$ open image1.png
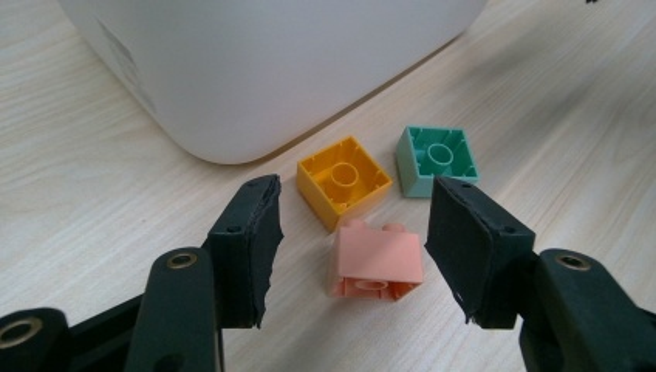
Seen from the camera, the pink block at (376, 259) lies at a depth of 12.4 centimetres.
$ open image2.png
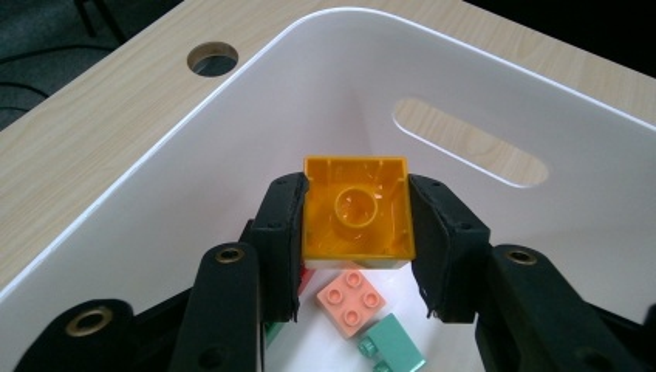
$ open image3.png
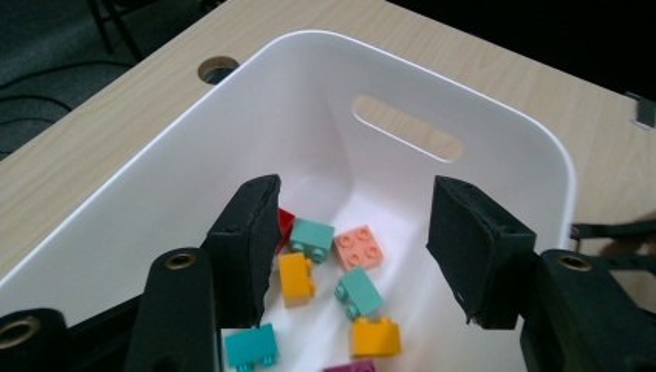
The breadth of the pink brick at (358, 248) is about 3.4 centimetres.
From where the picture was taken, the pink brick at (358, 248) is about 26.9 centimetres away.
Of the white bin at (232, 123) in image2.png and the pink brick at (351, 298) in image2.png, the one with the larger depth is the pink brick.
